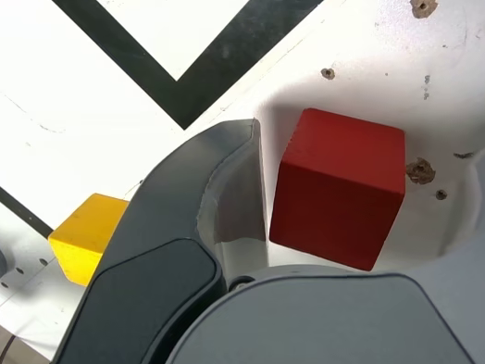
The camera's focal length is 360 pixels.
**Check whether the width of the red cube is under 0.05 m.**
yes

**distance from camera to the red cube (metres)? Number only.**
0.115

